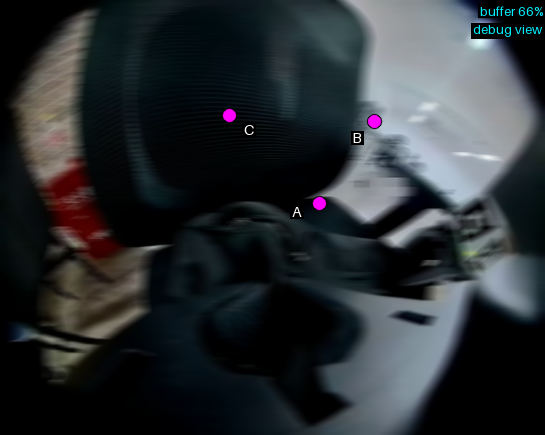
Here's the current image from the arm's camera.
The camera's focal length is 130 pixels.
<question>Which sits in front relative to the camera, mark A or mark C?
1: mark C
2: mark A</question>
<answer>1</answer>
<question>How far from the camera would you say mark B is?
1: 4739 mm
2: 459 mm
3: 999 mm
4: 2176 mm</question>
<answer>3</answer>
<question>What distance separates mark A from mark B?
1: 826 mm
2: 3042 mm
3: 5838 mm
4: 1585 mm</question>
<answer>4</answer>
